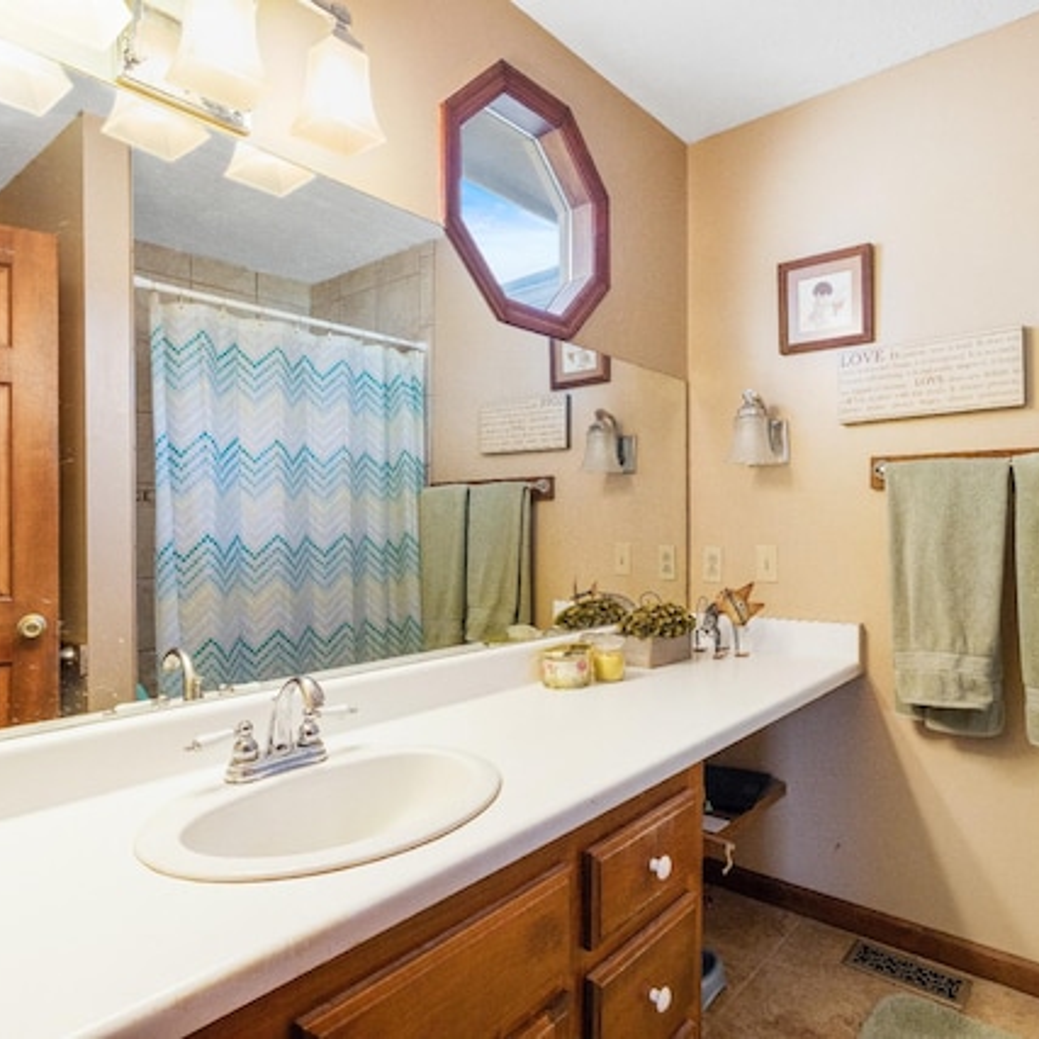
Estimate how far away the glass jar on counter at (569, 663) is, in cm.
162.3
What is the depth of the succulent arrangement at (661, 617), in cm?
187.8
